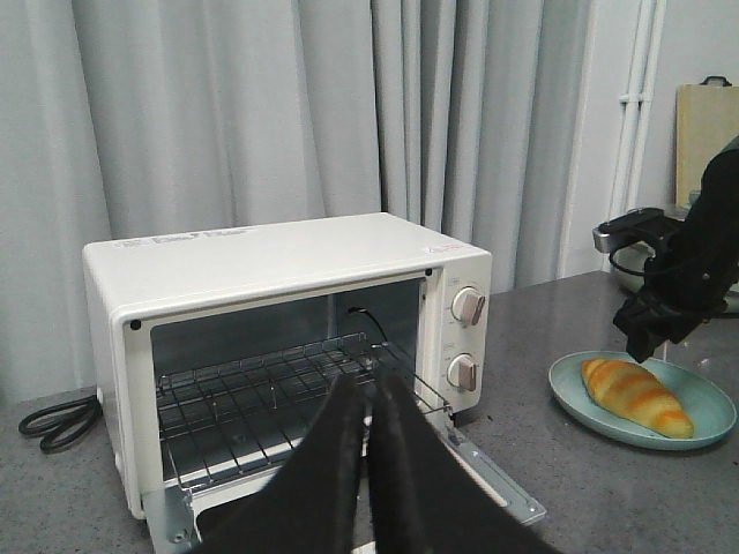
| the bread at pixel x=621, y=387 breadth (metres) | 0.062 |
